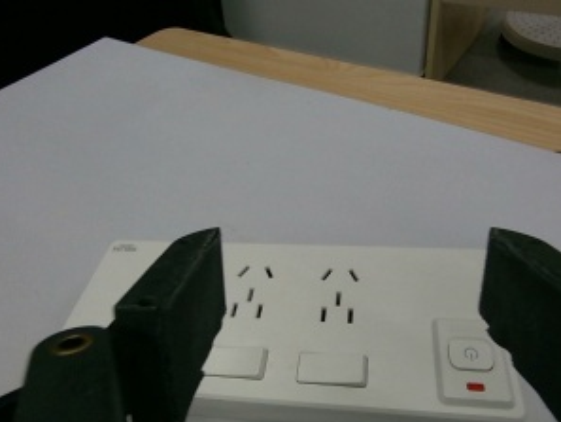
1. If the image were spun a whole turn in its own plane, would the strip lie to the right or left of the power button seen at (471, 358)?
left
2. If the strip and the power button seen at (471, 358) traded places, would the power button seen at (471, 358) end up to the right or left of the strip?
left
